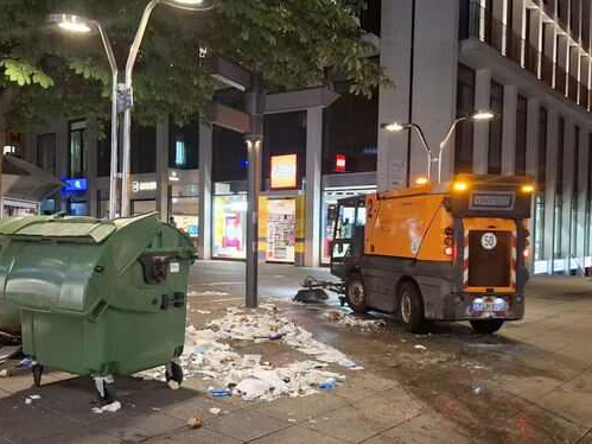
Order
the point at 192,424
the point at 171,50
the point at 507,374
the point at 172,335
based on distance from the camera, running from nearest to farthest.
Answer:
the point at 192,424 < the point at 172,335 < the point at 507,374 < the point at 171,50

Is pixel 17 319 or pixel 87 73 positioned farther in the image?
pixel 87 73

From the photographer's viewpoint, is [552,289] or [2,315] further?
[552,289]

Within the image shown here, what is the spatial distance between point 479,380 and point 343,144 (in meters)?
16.0

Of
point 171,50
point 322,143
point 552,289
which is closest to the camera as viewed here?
point 171,50

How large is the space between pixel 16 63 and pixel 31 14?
2.39 feet

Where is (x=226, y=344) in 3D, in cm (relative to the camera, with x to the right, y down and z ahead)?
(-93, 162, 769)

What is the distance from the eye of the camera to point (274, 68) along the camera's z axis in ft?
33.3

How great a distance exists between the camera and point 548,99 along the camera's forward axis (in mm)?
26097

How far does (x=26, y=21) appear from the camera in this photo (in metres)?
7.57

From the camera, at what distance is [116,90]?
7.25m

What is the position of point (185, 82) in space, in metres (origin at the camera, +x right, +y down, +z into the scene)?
(-1.90, -2.40, 9.97)

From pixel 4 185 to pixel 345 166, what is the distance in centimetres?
1165

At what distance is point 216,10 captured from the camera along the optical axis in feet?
27.5

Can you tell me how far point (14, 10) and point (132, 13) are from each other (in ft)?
4.95

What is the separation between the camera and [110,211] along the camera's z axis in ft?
23.2

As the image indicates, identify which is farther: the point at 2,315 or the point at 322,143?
the point at 322,143

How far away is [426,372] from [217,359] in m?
2.41

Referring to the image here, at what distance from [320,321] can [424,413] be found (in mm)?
4926

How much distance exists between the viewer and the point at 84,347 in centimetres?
484

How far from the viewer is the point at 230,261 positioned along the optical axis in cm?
2515

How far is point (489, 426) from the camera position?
16.4 ft

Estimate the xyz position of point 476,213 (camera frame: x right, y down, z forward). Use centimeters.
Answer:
(266, -13, 886)
